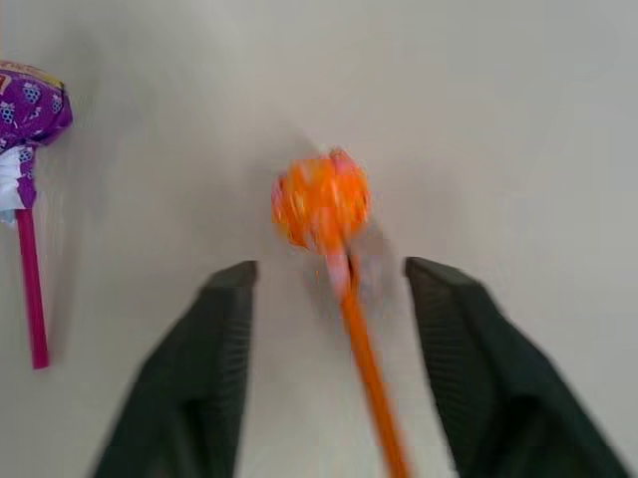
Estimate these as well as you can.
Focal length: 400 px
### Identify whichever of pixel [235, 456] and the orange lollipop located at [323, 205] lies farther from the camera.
The orange lollipop located at [323, 205] is further.

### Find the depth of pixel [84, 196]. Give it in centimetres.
Depth: 13.2 centimetres.

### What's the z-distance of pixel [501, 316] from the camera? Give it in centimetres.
7.0 centimetres, roughly.

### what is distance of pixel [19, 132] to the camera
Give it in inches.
Looks like 4.6 inches.

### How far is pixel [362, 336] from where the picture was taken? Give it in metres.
I'd say 0.095 metres.

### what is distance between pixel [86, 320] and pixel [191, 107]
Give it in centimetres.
It comes to 7.8 centimetres.

